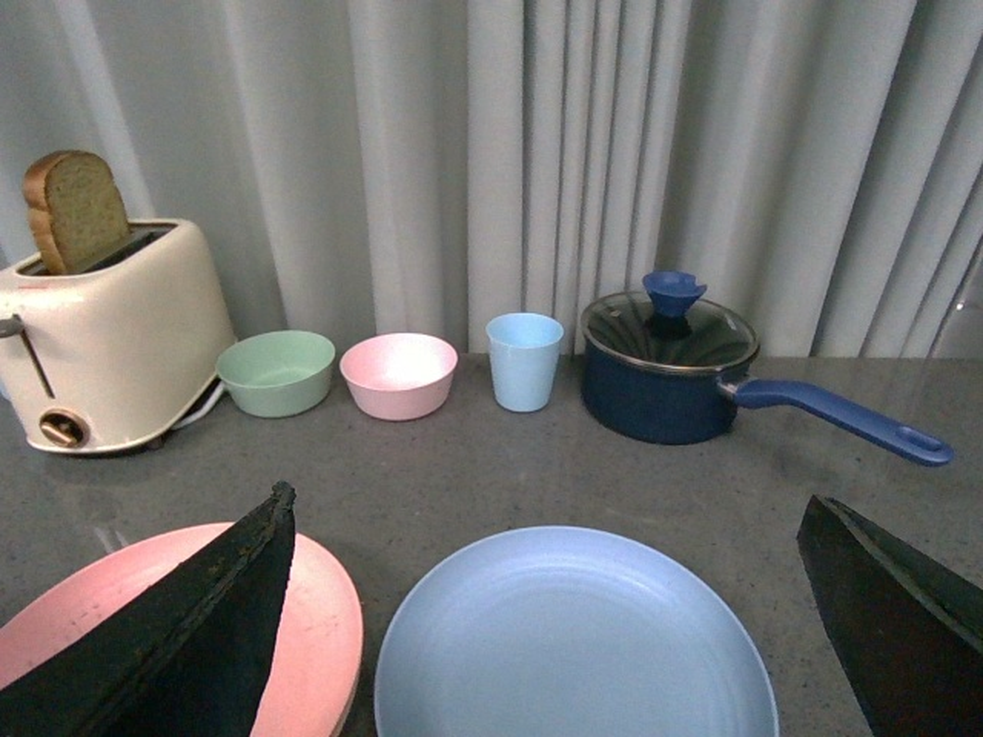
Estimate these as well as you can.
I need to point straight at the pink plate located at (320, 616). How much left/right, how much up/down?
0.116 m left, then 0.253 m down
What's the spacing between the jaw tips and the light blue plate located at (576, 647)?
0.321 m
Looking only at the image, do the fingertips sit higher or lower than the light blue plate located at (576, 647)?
Higher
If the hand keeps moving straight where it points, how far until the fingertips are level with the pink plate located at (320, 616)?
0.179 m
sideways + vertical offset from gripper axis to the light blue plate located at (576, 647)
0.045 m right, then 0.269 m down
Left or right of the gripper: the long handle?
Right
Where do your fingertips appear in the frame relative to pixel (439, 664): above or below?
Above
